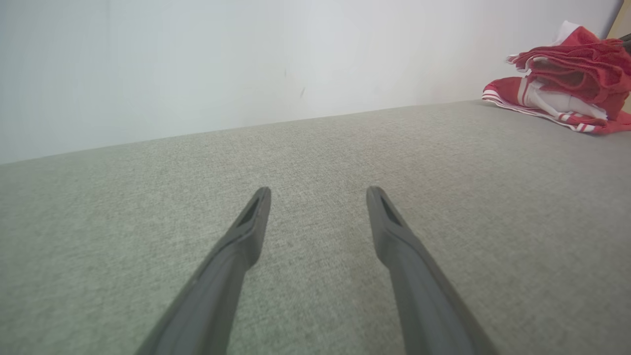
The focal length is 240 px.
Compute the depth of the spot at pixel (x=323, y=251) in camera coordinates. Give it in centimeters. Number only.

11.3

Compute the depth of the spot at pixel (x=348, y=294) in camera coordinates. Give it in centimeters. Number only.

9.7

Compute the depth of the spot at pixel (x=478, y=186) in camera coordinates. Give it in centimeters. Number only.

16.4

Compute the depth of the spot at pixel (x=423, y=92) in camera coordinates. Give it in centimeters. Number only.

58.9

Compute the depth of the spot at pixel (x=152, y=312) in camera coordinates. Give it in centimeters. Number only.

8.8

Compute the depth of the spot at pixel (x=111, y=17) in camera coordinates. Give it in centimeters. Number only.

29.0

